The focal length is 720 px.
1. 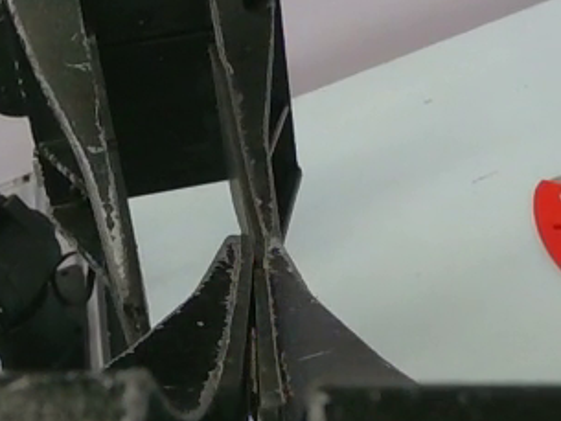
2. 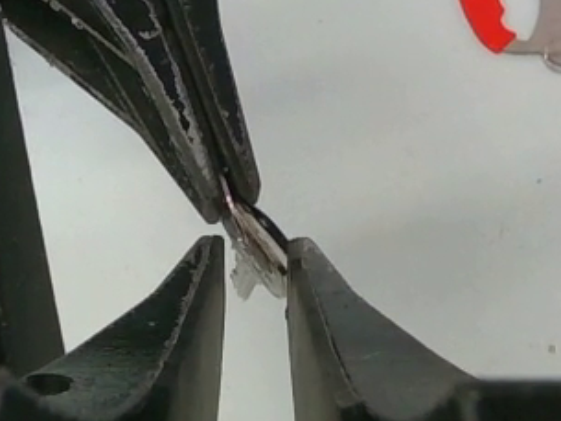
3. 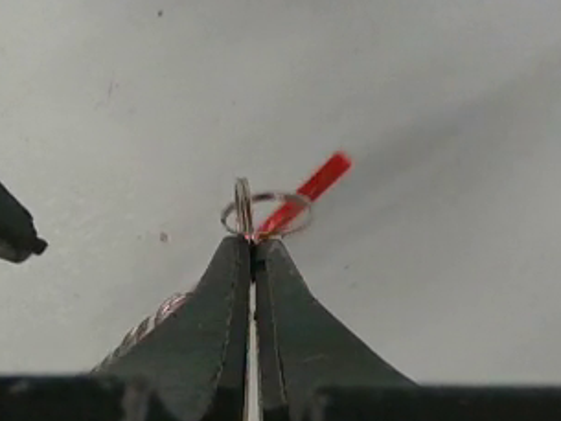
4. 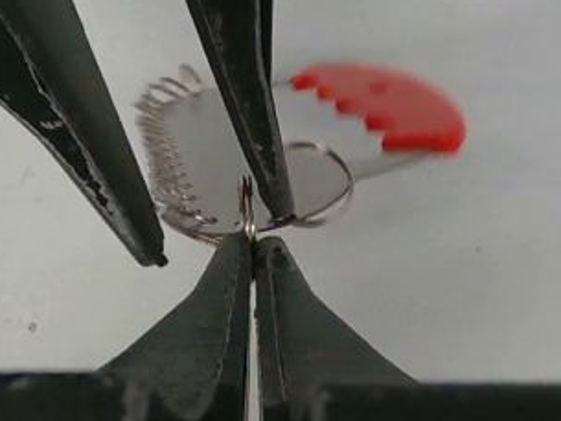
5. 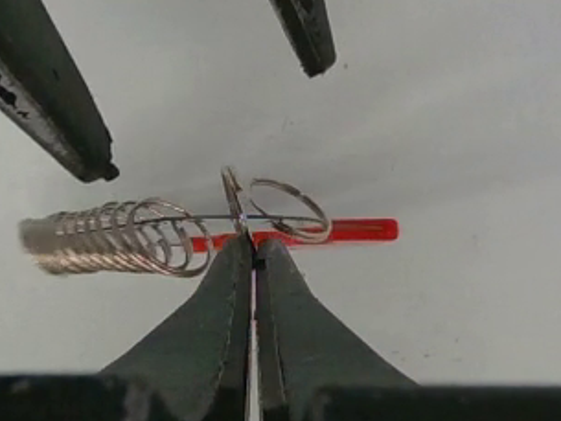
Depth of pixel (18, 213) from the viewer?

302 millimetres

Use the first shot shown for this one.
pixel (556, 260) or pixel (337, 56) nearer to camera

Pixel (556, 260)

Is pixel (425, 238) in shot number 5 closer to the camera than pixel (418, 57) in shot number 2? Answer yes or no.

Yes

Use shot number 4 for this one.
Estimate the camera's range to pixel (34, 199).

334 millimetres

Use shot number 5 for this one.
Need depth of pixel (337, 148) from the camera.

333 millimetres

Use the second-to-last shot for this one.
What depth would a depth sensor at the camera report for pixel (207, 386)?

75 millimetres

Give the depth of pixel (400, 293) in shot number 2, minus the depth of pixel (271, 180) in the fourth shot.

251 millimetres

